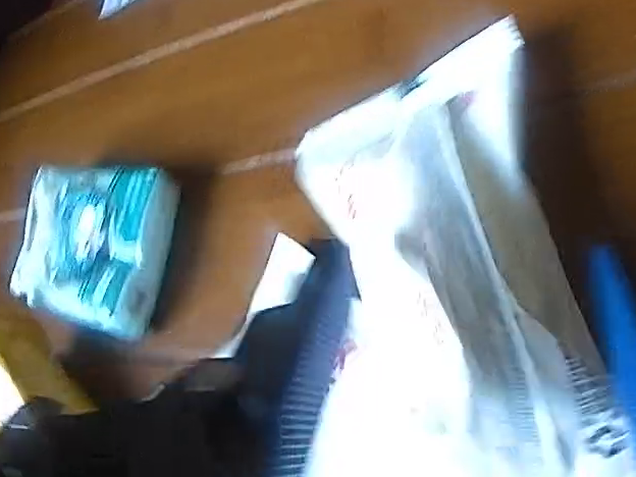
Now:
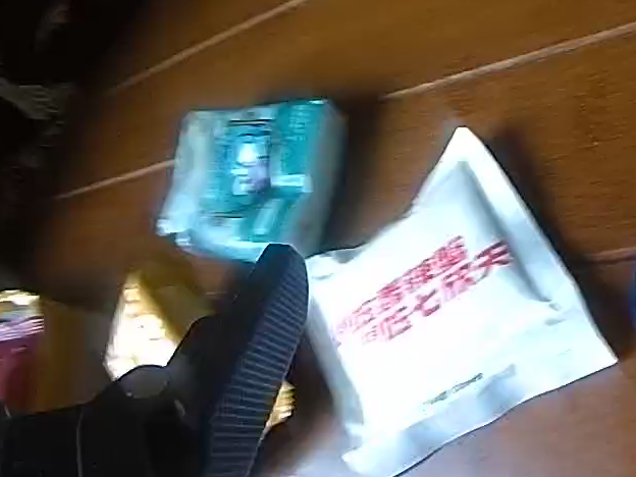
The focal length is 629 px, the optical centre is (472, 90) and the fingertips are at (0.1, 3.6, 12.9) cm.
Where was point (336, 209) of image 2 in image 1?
[167, 281]
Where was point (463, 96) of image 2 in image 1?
[288, 177]
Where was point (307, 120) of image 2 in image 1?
[142, 190]
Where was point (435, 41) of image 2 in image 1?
[266, 117]
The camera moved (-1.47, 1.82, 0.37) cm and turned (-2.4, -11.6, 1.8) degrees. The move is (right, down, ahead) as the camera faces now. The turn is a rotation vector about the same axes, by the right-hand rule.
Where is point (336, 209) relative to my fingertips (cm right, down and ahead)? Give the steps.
Same point in image 1: (167, 281)
Lens distortion: too large to triangulate
Depth by eye ≈ 19.8 cm
Right of the camera ≈ -4.4 cm
Down from the camera ≈ 3.9 cm
Offset = (right, down, depth) - fingertips = (-4.4, 3.9, 19.8) - (0.1, 3.6, 12.9) = (-4.5, 0.3, 6.9) cm
Between the fingers? no
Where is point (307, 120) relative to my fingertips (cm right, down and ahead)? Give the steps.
Same point in image 1: (142, 190)
Lens distortion: too large to triangulate
Depth by eye ≈ 19.5 cm
Right of the camera ≈ -5.3 cm
Down from the camera ≈ 1.0 cm
Offset = (right, down, depth) - fingertips = (-5.3, 1.0, 19.5) - (0.1, 3.6, 12.9) = (-5.4, -2.6, 6.6) cm
Between the fingers? no
